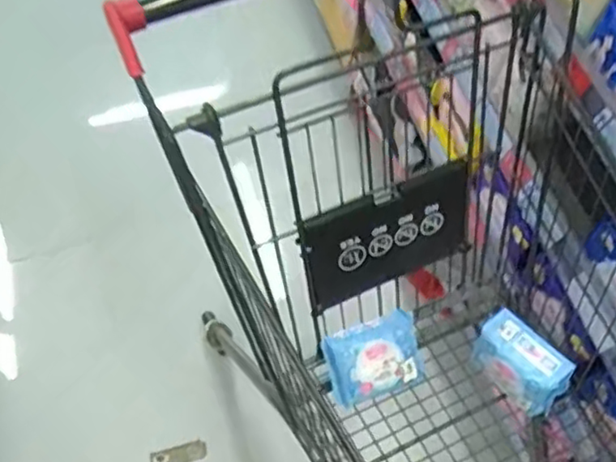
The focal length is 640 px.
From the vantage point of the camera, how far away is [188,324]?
1.357m

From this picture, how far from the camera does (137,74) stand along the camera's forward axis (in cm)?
58.6

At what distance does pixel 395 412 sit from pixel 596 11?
0.567 metres

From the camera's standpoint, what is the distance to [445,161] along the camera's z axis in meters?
0.786

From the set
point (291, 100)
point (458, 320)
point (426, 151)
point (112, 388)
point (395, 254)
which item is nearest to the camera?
point (291, 100)

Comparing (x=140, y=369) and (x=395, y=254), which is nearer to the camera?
(x=395, y=254)

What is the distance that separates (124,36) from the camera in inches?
23.29

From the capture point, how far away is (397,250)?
2.765ft

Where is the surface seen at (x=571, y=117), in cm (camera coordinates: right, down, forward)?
(29.7, -12.7, 72.4)

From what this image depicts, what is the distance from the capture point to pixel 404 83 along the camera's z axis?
70.4cm

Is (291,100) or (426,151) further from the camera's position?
(426,151)

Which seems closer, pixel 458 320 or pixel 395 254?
pixel 395 254

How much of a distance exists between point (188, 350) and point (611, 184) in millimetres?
941

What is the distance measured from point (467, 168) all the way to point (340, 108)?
0.214 metres

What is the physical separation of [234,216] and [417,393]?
40.4cm

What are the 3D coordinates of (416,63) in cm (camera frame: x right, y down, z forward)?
(11.7, -18.1, 69.5)

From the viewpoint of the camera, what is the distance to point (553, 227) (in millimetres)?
831

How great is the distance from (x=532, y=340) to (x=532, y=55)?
14.39 inches

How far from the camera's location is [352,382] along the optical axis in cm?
85.0

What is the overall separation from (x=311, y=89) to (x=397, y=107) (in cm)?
11.7

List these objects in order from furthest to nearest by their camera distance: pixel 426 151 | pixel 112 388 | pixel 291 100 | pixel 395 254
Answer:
pixel 112 388 → pixel 395 254 → pixel 426 151 → pixel 291 100

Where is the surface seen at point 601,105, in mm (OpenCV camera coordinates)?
(330, -141, 725)

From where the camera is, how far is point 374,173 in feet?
2.478
